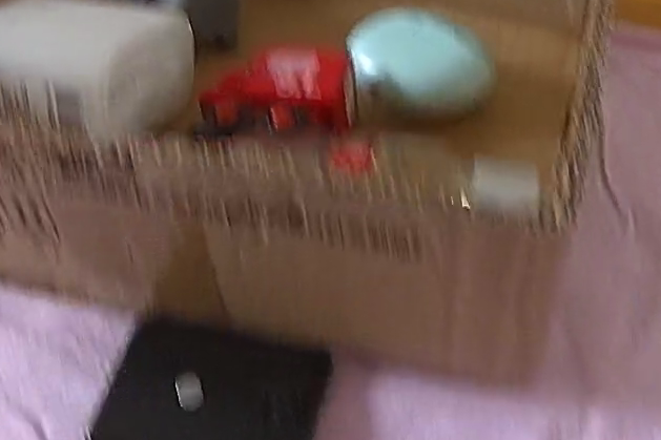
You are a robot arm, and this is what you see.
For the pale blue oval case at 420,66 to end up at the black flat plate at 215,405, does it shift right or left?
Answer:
left
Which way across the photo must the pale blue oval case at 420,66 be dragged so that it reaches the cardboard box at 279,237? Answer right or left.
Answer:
left
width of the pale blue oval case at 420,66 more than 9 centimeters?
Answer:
no
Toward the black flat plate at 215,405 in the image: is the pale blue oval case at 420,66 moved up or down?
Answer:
down
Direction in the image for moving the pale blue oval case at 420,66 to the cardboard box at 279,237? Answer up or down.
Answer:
down
